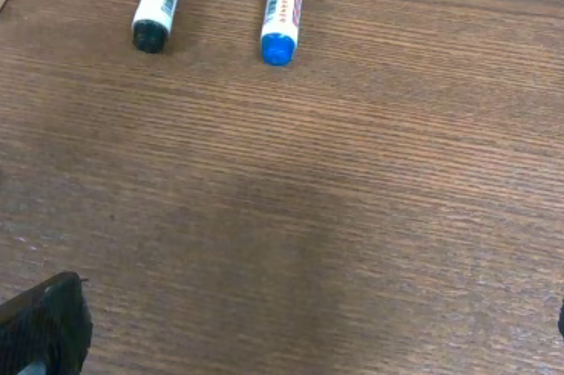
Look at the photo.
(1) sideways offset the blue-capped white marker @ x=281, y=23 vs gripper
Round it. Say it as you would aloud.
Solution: Two centimetres to the left.
